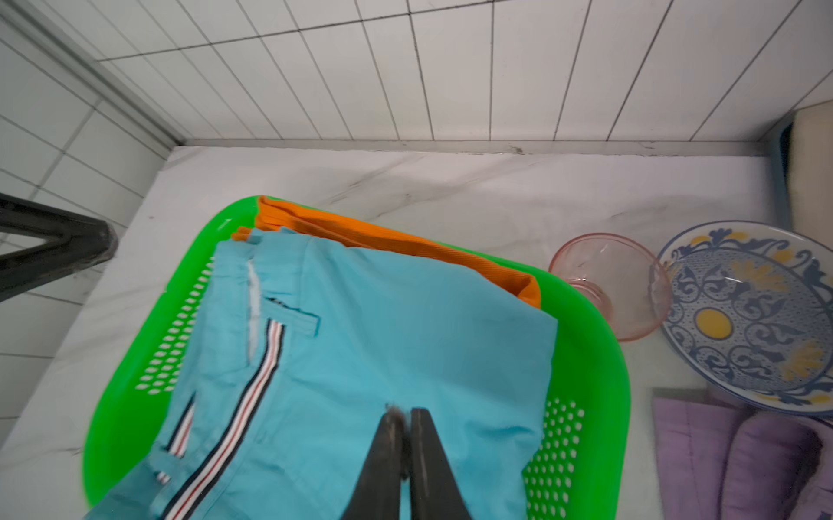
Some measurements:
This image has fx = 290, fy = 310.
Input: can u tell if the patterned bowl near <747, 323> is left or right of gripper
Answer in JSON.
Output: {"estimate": "right"}
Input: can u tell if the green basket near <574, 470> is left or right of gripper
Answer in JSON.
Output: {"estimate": "right"}
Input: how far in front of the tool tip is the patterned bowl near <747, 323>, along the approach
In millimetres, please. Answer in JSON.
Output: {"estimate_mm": 121}
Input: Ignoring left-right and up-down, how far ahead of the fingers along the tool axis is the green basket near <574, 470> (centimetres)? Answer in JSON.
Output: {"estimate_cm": 3.5}
